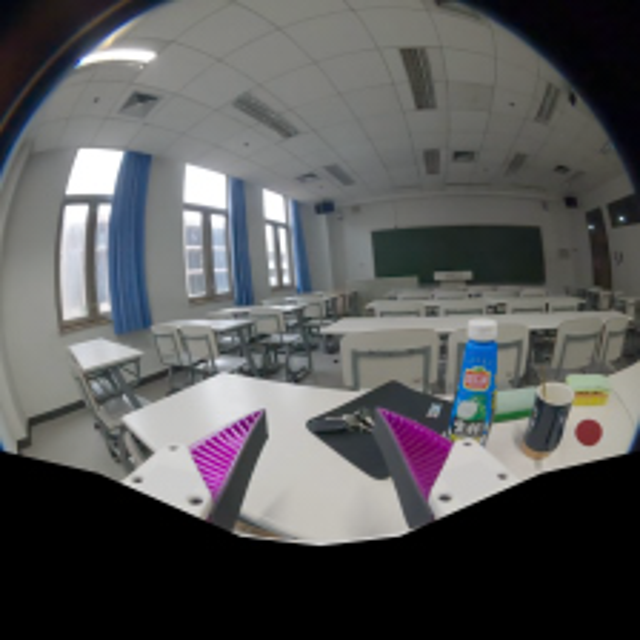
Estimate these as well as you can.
<question>Please tell me the depth of the white table near (287, 492) as seen from the camera. Measure in cm.</question>
<answer>29 centimeters.</answer>
<question>Compare the depth of pixel (370, 358) and the chalkboard near (458, 252); which is closer to the camera?</question>
<answer>Pixel (370, 358).</answer>
<question>What's the depth to pixel (441, 295)? Measure in cm.</question>
<answer>285 centimeters.</answer>
<question>How far off is pixel (218, 298) from whoever took this picture? Measure in cm.</question>
<answer>389 centimeters.</answer>
<question>When you look at this picture and think about how far things are from the camera, which would you say is nearer, pixel (121, 244) or pixel (235, 304)?</question>
<answer>Pixel (121, 244).</answer>
<question>From where this photo was taken, how far away is pixel (418, 261)? Measure in cm.</question>
<answer>582 centimeters.</answer>
